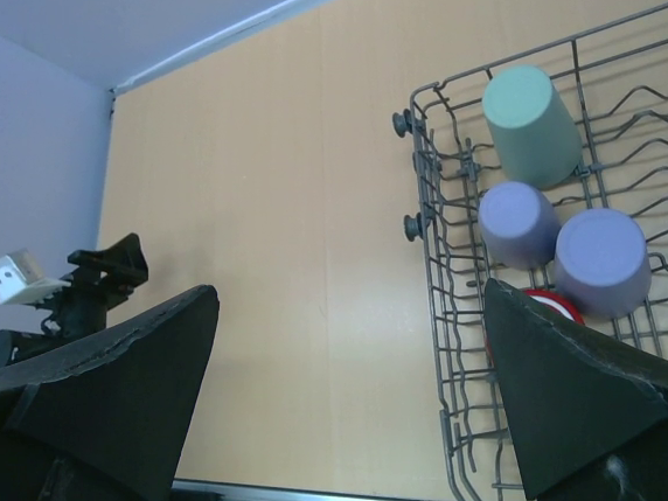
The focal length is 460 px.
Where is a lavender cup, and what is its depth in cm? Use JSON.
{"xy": [520, 224], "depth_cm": 39.1}
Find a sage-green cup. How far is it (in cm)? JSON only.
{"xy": [535, 136], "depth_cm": 40.2}
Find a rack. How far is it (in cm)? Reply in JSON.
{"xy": [637, 78], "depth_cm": 48.4}
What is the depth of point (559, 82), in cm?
52.3
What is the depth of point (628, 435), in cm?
6.3
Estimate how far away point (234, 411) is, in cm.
62.5
